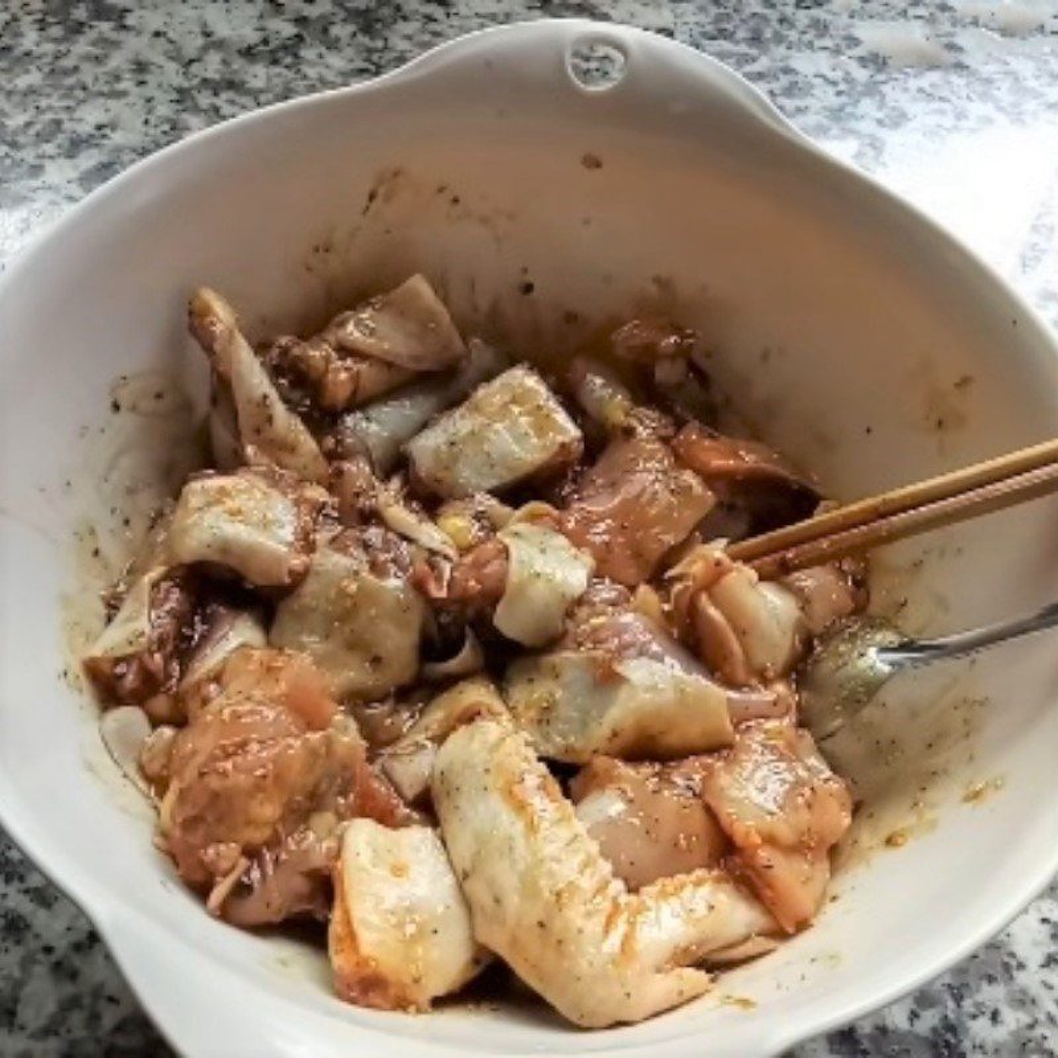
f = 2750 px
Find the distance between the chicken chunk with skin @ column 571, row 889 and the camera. approx. 630 millimeters
